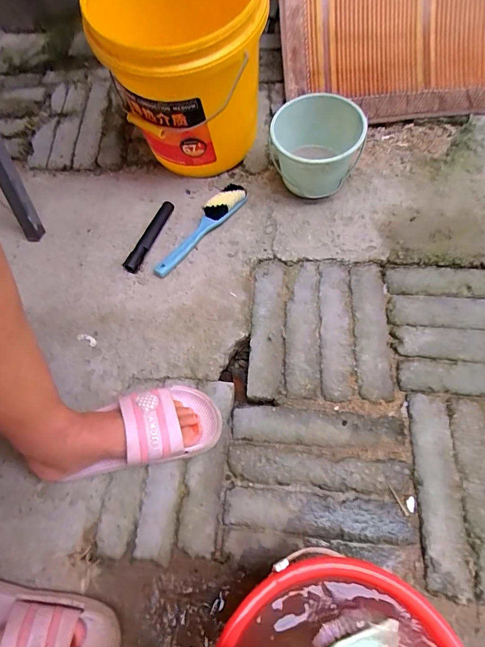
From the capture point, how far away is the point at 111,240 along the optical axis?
26.32 inches

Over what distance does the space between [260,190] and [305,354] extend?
343mm

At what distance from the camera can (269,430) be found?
506 mm

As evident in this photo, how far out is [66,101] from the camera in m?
0.853

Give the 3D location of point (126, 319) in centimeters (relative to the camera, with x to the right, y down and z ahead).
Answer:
(-18.7, -0.6, 58.8)

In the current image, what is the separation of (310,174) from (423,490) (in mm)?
498

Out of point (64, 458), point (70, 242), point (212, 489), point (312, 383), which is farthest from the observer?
point (70, 242)

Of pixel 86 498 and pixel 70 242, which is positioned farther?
pixel 70 242

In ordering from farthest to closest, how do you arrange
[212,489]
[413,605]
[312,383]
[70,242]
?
[70,242] > [312,383] > [212,489] > [413,605]

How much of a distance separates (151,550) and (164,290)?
14.73 inches

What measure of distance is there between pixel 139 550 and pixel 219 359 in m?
0.265

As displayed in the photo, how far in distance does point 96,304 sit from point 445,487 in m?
0.576

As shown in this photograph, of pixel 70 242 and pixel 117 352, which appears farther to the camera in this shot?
pixel 70 242

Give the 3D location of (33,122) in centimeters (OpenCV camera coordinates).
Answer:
(-47.7, -45.9, 83.4)

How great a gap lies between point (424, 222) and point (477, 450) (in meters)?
0.379

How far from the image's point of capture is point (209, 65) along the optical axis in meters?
0.525

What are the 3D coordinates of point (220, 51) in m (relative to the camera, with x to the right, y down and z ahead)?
(-0.031, -0.379, 0.509)

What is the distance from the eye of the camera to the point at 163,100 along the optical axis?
565 millimetres

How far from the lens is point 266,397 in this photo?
1.752 feet

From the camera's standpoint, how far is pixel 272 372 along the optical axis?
544 millimetres

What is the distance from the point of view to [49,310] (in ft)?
1.999

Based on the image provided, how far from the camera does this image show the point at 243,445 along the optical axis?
0.501 meters

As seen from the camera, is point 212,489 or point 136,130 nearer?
point 212,489
